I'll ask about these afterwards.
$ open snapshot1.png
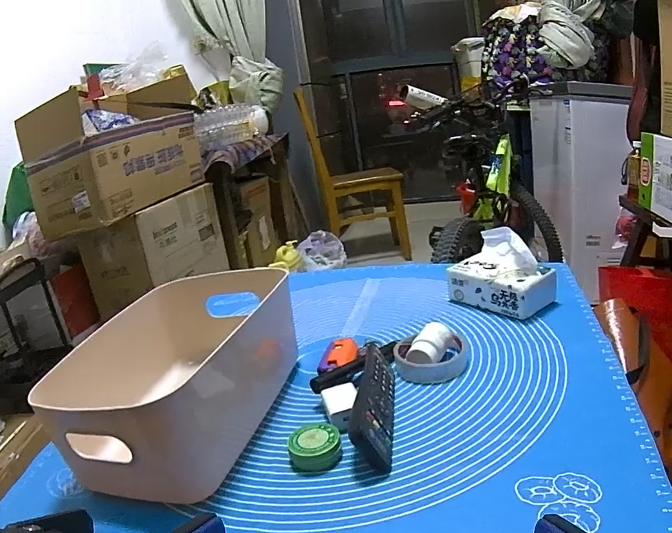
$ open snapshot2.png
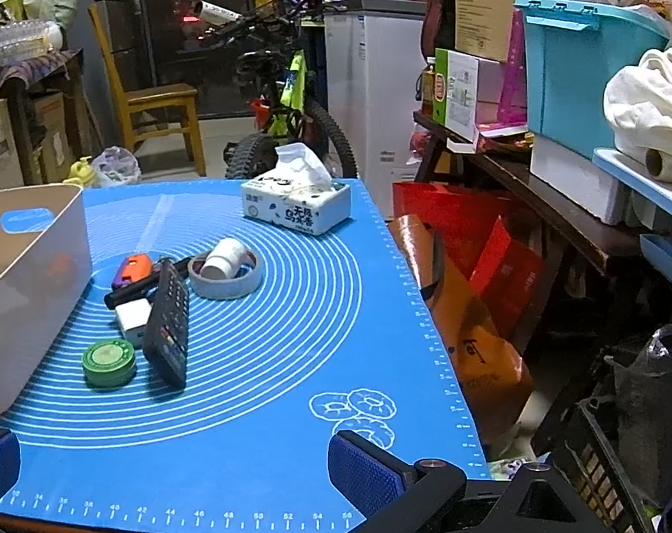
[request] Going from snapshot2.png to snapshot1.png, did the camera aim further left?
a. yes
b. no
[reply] a.
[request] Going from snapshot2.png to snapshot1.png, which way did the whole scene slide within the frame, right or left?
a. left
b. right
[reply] b.
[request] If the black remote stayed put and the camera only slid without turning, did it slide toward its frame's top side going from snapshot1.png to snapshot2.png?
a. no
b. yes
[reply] a.
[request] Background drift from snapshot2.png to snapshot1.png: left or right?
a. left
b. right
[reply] b.
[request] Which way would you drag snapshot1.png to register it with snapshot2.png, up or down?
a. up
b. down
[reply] a.
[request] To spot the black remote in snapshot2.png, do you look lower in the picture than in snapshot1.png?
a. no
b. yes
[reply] a.
